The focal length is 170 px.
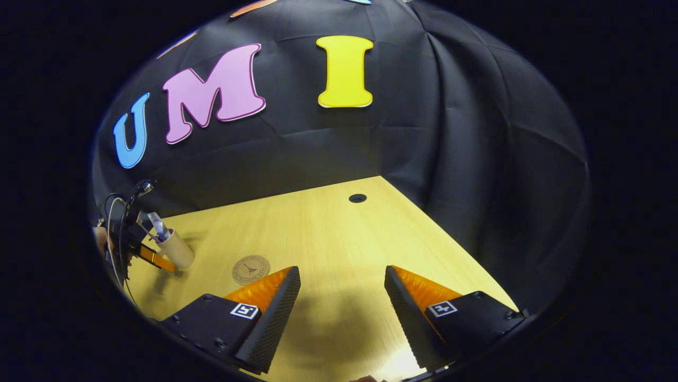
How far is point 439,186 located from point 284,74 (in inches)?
26.03

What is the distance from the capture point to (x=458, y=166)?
473 mm

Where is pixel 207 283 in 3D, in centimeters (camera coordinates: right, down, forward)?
(-27.5, 20.6, 23.2)

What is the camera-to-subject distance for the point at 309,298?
229mm

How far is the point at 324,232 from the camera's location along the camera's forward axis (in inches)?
15.34

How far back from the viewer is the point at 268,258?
32.2 centimetres

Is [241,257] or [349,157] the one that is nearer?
[241,257]

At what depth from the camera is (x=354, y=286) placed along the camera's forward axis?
24.5cm

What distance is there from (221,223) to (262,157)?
284mm

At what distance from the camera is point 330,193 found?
57.4 cm

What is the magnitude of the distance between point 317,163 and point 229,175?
31.6cm

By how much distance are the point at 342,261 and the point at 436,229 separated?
222 millimetres

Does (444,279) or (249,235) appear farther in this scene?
(249,235)

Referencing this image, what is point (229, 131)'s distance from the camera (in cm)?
40.1

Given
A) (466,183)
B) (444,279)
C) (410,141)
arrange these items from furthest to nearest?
1. (410,141)
2. (466,183)
3. (444,279)

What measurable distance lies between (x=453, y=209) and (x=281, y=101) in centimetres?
70.0

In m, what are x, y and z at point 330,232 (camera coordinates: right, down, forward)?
(-0.020, 0.095, 0.389)

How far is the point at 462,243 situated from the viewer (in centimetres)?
52.4

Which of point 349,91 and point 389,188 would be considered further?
point 389,188

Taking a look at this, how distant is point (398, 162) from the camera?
620 mm

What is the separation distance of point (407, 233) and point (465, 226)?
358mm

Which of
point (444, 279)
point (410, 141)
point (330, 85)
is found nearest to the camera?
point (444, 279)

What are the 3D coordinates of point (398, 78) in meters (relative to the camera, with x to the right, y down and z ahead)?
(0.189, -0.429, 0.406)
